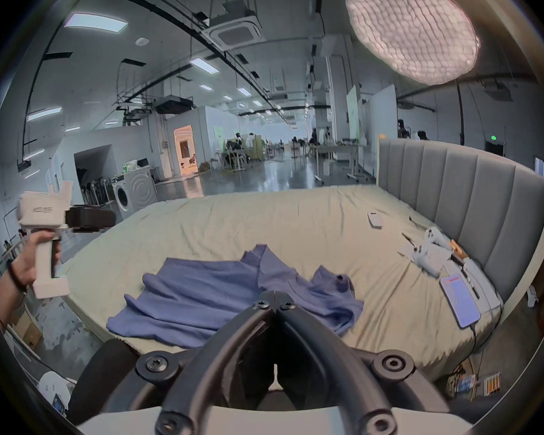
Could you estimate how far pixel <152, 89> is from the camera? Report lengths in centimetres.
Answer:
507.0 cm.
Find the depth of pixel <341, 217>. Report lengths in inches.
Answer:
27.9 in.
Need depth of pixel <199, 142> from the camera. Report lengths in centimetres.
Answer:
687.8 cm.
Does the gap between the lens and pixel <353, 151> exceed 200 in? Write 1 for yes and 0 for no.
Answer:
0
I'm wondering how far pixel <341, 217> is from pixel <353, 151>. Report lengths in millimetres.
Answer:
3044 mm.
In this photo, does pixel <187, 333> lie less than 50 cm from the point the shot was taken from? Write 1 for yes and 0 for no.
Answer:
1
